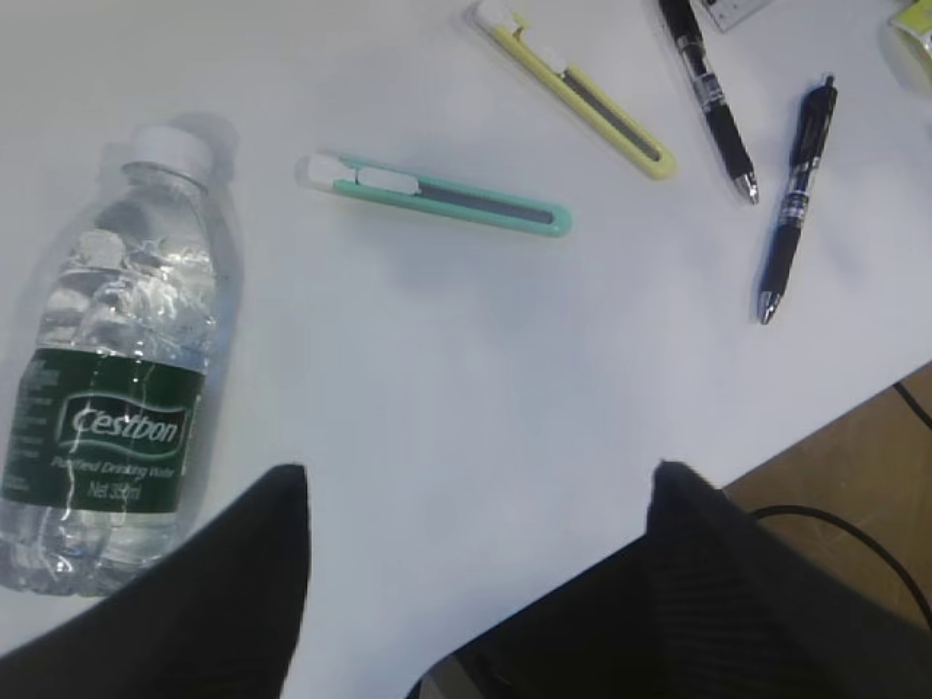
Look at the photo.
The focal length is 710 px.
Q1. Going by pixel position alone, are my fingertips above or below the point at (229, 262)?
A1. In the image, the fingertips are below the point at (229, 262).

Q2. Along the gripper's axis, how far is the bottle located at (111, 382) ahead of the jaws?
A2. Roughly 128 millimetres.

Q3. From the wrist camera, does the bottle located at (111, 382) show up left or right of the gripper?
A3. Confirmed: left.

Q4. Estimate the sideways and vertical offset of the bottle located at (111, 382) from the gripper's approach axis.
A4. Go 129 millimetres left and 37 millimetres down.

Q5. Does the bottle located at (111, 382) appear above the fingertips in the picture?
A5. Yes.

